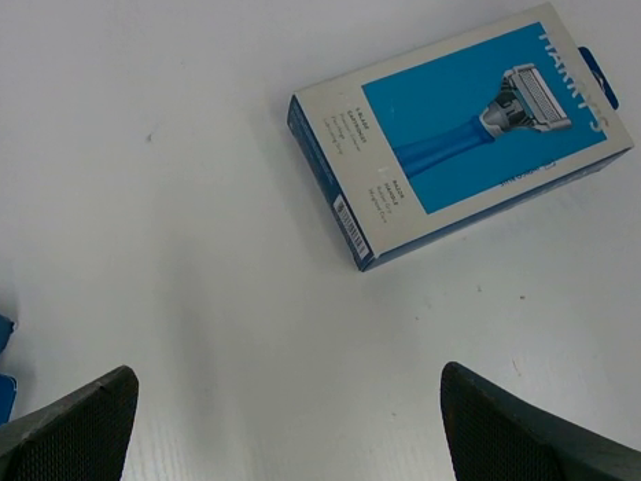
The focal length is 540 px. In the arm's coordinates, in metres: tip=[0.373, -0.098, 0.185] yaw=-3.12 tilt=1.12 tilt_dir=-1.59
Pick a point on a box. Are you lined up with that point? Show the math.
Box: at (435, 138)
Spot straight below the gripper: (260, 408)
Gap right in the picture: about 0.102 m
Gap up in the picture: about 0.158 m
Picture right, in the arm's axes = (cos(yaw), sin(yaw)) = (cos(-3.12), sin(-3.12)) = (-1.000, -0.022)
Picture up, in the arm's axes = (-sin(yaw), cos(yaw)) = (0.022, -1.000)
Move = gap right * picture right + gap up * picture up = 0.102 * (-1.000, -0.022) + 0.158 * (0.022, -1.000) = (-0.099, -0.160) m
New position = tip + move = (0.373, -0.098) + (-0.099, -0.160) = (0.274, -0.258) m
Length of the move = sqrt((-0.099)^2 + (-0.160)^2) = 0.188 m
Lined up (within 0.02 m)? 0.188 >= 0.02, so no
